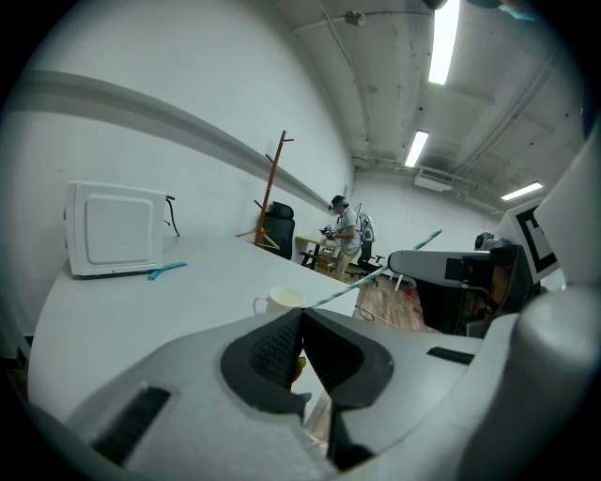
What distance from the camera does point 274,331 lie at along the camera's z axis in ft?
0.235

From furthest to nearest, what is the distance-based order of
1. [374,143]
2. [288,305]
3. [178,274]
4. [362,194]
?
1. [362,194]
2. [374,143]
3. [178,274]
4. [288,305]

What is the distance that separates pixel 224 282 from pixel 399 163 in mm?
4677

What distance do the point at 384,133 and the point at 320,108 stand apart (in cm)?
177.4

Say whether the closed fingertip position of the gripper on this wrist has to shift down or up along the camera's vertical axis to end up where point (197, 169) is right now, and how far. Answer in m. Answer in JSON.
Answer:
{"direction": "up", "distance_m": 0.547}

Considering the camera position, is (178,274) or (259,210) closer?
(178,274)

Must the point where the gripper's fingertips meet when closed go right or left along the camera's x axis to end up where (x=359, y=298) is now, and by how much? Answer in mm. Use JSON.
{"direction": "right", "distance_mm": 990}

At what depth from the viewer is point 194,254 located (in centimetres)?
57.7

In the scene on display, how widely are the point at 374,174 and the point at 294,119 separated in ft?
12.751

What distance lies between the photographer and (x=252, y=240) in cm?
142.3

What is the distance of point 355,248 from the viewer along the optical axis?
2.061 meters

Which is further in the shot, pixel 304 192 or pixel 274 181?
pixel 304 192

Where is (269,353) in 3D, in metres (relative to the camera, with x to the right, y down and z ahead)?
(-0.018, 0.063, 0.065)

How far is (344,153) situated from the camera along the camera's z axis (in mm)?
2926

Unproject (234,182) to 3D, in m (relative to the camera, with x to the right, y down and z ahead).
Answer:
(-0.573, -0.495, 1.105)

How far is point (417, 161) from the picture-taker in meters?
2.835

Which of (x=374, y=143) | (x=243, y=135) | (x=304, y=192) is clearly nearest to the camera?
(x=243, y=135)

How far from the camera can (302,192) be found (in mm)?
2166

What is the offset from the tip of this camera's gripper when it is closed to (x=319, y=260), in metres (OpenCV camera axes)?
(0.460, 0.459, 3.375)

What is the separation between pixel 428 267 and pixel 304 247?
2744mm

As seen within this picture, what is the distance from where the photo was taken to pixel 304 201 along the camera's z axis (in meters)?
2.304

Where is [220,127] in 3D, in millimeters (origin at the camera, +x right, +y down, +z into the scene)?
(-531, -744, 711)

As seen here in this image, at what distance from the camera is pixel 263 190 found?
1432 millimetres

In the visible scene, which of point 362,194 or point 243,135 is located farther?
point 362,194

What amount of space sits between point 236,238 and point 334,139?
8.216 feet

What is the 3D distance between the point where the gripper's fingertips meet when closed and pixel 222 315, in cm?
29.9

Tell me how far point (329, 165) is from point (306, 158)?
85.9 centimetres
